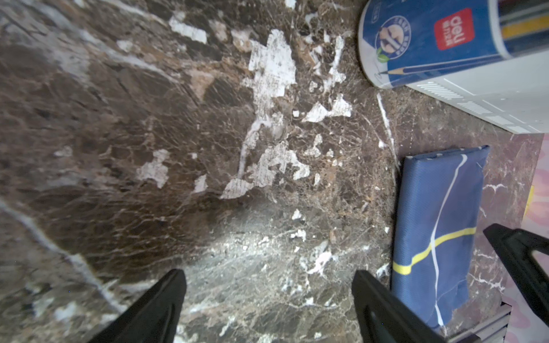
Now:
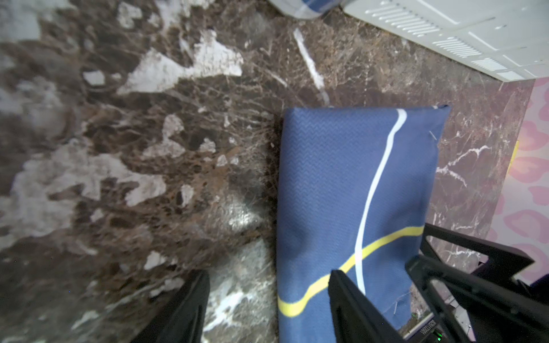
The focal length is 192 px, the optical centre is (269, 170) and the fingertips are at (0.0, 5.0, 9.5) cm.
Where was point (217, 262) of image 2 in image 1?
[322, 226]
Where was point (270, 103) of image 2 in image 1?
[361, 133]
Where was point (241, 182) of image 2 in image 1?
[341, 178]
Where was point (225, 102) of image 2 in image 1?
[341, 130]
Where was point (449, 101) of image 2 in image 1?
[469, 144]
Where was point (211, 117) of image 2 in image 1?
[334, 137]
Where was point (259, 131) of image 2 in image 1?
[354, 148]
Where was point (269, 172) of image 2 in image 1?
[355, 174]
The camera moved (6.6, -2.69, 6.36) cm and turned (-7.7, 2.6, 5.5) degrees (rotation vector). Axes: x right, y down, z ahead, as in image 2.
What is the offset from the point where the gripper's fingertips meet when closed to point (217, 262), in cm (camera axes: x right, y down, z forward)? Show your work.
Same point in image 1: (322, 226)
Lens distortion: small
Corrected for the turn = (322, 226) rotated by (7.7, -2.6, -5.5) degrees = (315, 194)
Disparity in x = 315 - 217 = 98 px
Pixels from centre = 315 - 269 = 46 px
Depth = (focal length * move right - pixels from centre * move ahead) / disparity = (192 * 6.6 - 46 * 6.36) / 98 = (1267.2 - 292.56) / 98 = 974.64 / 98 = 9.9 cm
Right of the camera ≈ -2.6 cm
Down from the camera ≈ 4.4 cm
Offset = (right, down, depth) - fingertips = (-2.6, 4.4, 9.9) - (0.0, 5.0, 9.5) = (-2.6, -0.6, 0.4) cm
Would the fingertips close on that exact spot? maybe
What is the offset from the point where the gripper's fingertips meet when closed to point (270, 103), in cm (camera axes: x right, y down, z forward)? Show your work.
Same point in image 1: (361, 133)
Lens distortion: small
Corrected for the turn = (361, 133) rotated by (7.7, -2.6, -5.5) degrees = (349, 98)
Disparity in x = 349 - 270 = 79 px
Pixels from centre = 349 - 269 = 80 px
Depth = (focal length * move right - pixels from centre * move ahead) / disparity = (192 * 6.6 - 80 * 6.36) / 79 = (1267.2 - 508.8) / 79 = 758.4 / 79 = 9.6 cm
Right of the camera ≈ 0.1 cm
Down from the camera ≈ -3.2 cm
Offset = (right, down, depth) - fingertips = (0.1, -3.2, 9.6) - (0.0, 5.0, 9.5) = (0.1, -8.2, 0.1) cm
Would the fingertips close on that exact spot? no
